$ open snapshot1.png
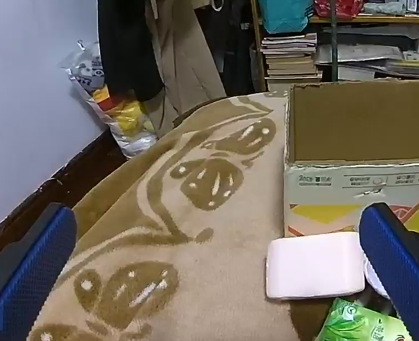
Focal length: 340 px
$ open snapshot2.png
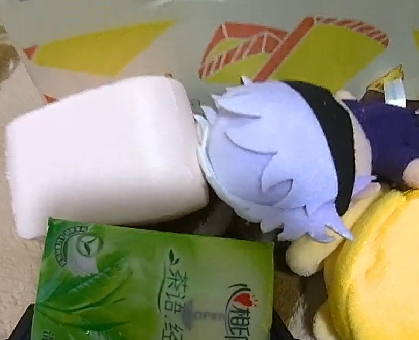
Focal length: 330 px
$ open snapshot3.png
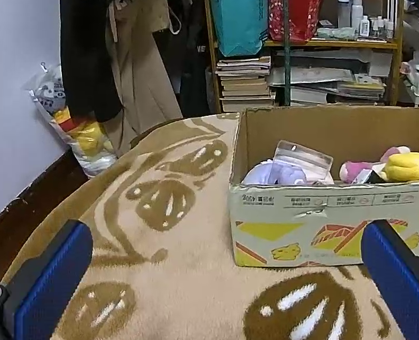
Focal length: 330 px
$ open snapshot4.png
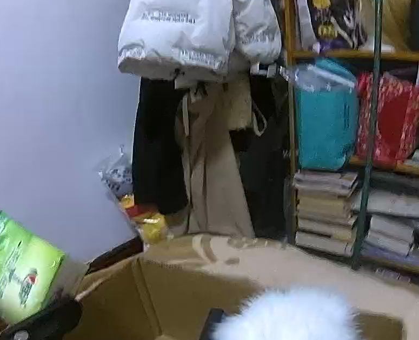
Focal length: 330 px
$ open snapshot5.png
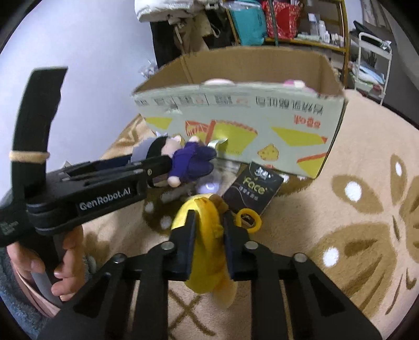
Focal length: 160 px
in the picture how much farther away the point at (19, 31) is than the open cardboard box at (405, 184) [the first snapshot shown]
65 centimeters
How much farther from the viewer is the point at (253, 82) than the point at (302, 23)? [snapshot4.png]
21 centimeters
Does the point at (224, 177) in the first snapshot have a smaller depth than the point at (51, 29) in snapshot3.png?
Yes
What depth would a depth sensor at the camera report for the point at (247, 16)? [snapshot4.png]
86 centimeters
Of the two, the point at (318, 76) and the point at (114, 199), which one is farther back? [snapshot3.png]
The point at (318, 76)
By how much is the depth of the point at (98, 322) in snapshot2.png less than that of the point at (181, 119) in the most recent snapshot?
10 centimeters
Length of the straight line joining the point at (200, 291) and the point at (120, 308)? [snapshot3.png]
8 centimeters
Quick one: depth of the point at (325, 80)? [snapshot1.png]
114 centimeters
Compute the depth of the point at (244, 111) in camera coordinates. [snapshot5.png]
13 centimeters
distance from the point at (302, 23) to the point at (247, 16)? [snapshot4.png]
18 centimeters
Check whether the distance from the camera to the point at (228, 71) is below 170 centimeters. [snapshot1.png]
Yes
